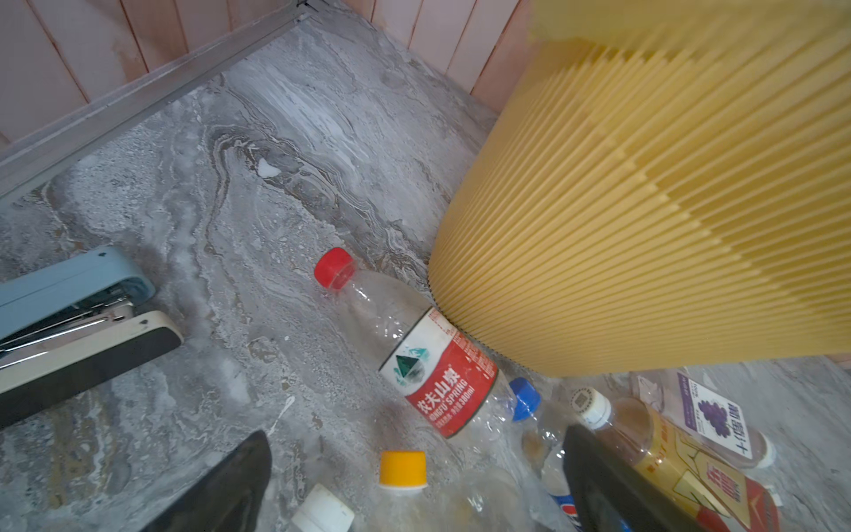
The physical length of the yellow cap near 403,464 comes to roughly 3 centimetres.
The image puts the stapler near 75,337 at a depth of 17 centimetres.
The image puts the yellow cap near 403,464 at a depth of 19 centimetres.
